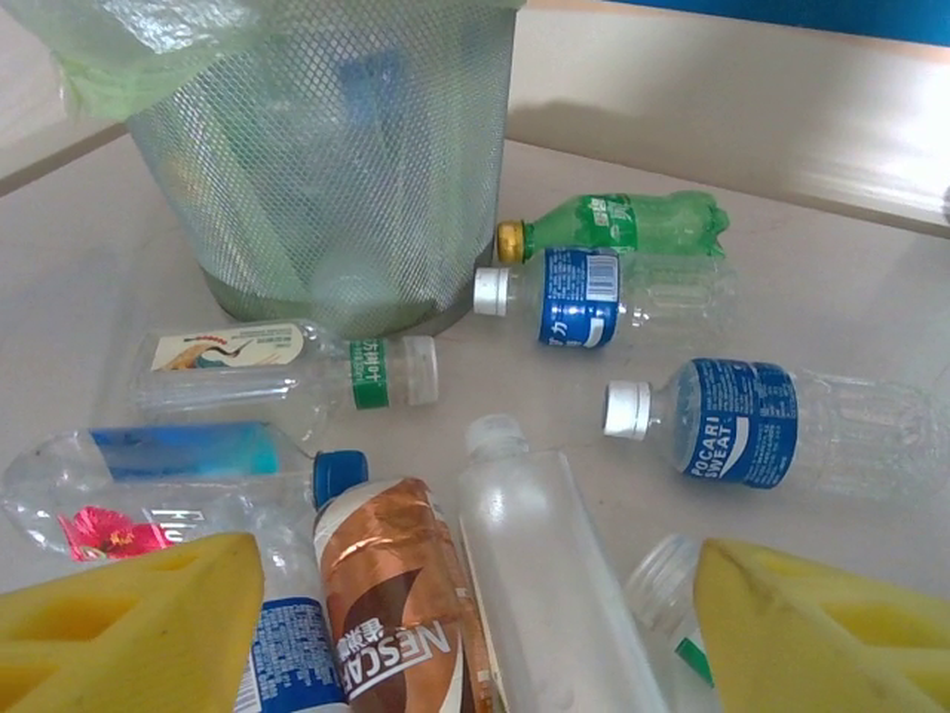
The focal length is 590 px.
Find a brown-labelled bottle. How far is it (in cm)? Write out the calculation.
Position in the image: (394, 594)
Endpoints: (329, 618), (467, 589)
Size in the image = sqrt((467 - 329)^2 + (618 - 589)^2) = 141 px
Actual size ≈ 5.5 cm
Depth = focal length * actual size / size in the image = 590 * 5.5 / 141 = 23.0 cm
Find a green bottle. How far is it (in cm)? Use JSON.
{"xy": [624, 223], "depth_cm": 39.4}
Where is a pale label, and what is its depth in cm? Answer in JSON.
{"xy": [253, 358], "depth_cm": 30.6}
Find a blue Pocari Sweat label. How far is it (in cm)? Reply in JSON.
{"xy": [742, 419], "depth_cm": 27.8}
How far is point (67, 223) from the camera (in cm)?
50.3
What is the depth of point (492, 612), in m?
0.226
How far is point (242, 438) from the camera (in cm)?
28.7
